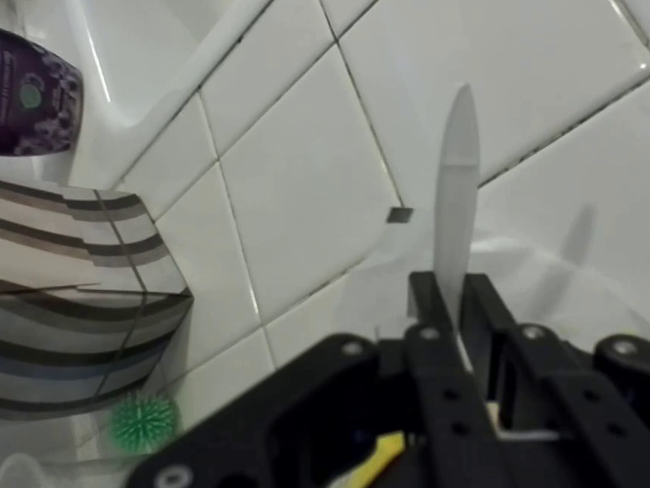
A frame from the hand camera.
Input: Of the two, the point at [494, 311] and the point at [600, 431], which is closest to the camera?
Output: point at [600, 431]
Input: Let me know whether the knife at [456, 191] is farther from the camera than 200mm. Write 1 for yes and 0 for no.
Output: 0
Input: Camera-to-point at [59, 130] range (millimetres)? Roughly is fine.
Output: 490
Input: What is the depth value of the point at [481, 91] (millimetres)? Roughly is fine.
Output: 228
Input: Estimate depth: the point at [225, 232]. [millimetres] Roughly is fine.
Output: 345
Input: Work out how far the point at [648, 308] is from the camera's viewpoint. [millimetres] Roughly is fine.
Output: 180
